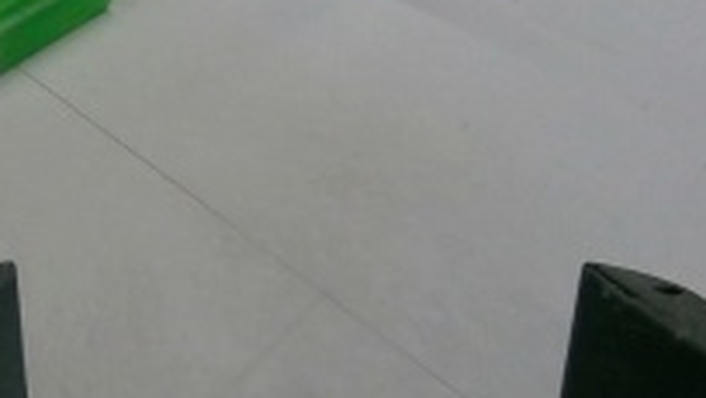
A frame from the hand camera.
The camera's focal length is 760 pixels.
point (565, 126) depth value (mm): 199
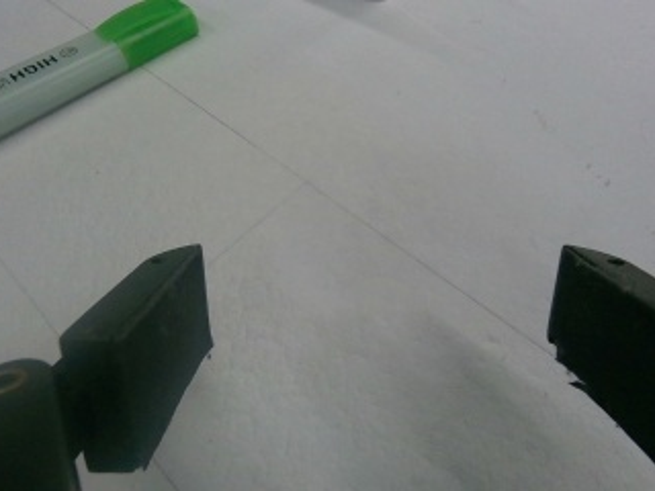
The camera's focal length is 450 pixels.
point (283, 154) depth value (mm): 172
